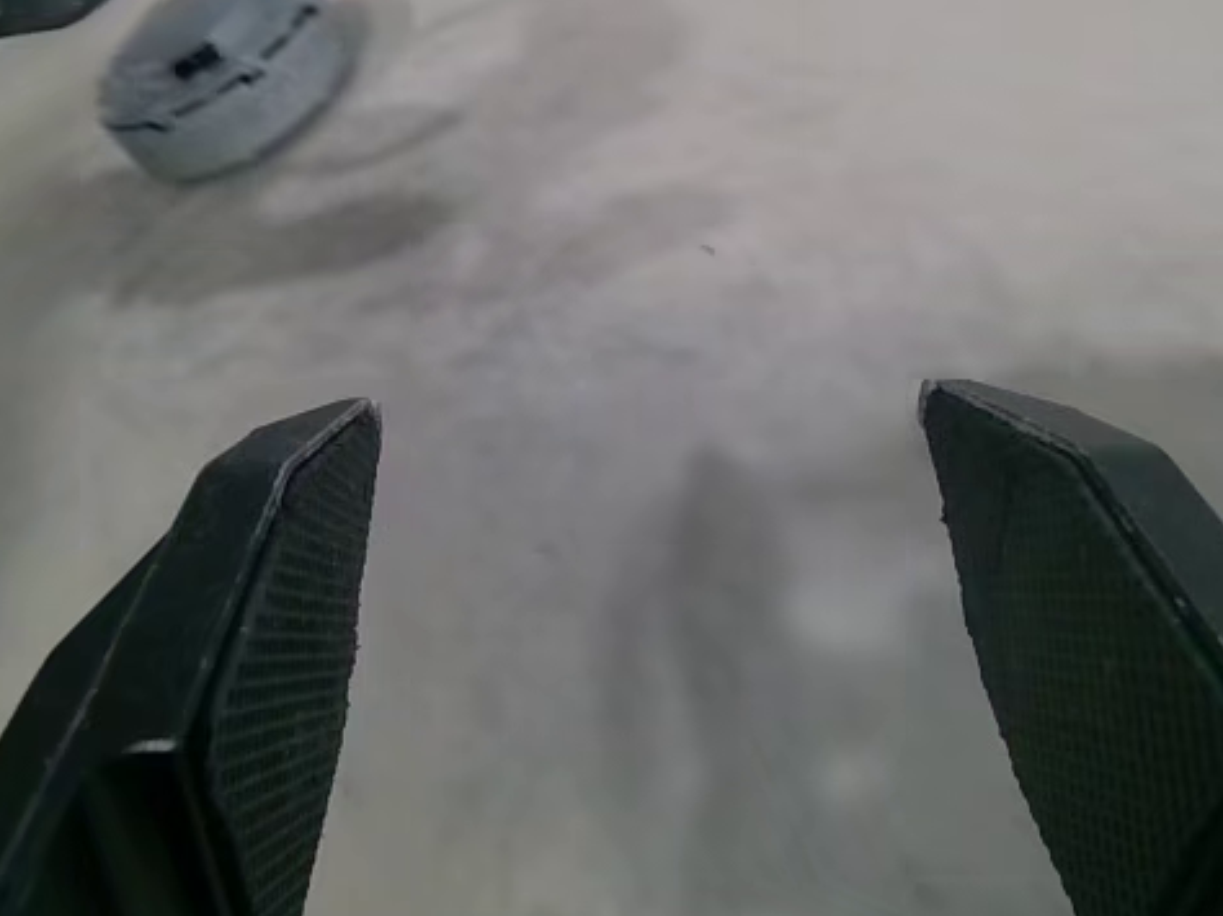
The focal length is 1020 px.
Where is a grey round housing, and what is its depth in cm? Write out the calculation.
Position in the image: (241, 55)
Edge pixels: (118, 142), (327, 3)
Size in the image = sqrt((327 - 118)^2 + (142 - 3)^2) = 251 px
Physical size ≈ 7.1 cm
Distance = focal length * physical size / size in the image = 1020 * 7.1 / 251 = 28.9 cm
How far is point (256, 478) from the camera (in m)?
0.077
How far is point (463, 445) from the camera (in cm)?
19.5
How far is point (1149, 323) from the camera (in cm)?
15.3
